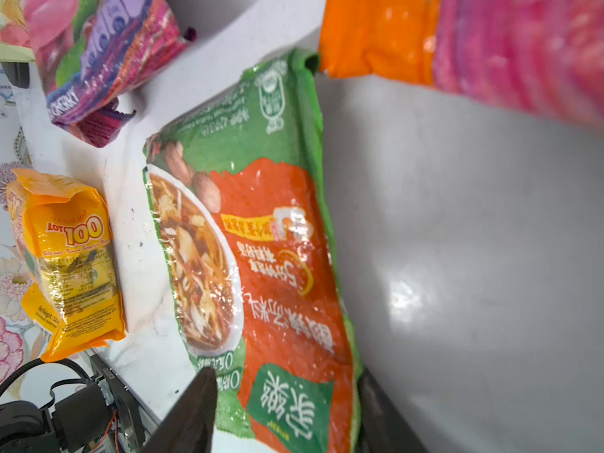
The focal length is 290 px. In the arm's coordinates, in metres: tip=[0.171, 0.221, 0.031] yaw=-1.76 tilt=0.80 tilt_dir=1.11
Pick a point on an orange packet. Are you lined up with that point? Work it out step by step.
Orange packet: pixel (57, 209)
Going straight down, the gripper lands at: (289, 373)
Gap right in the picture ≈ -0.233 m
Gap up in the picture ≈ 0.019 m
Picture right, in the arm's axes = (cos(yaw), sin(yaw)) = (cos(-1.76), sin(-1.76)) = (-0.188, -0.982)
Picture up, in the arm's axes = (-sin(yaw), cos(yaw)) = (0.982, -0.188)
Move = gap right × picture right + gap up × picture up = -0.233 × (-0.188, -0.982) + 0.019 × (0.982, -0.188) = (0.062, 0.225) m
Target = tip + move = (0.171, 0.221) + (0.062, 0.225) = (0.233, 0.446) m
Distance to move = √(0.062² + 0.225²) = 0.233 m
Lined up (within 0.02 m)? 0.233 ≥ 0.02, so no
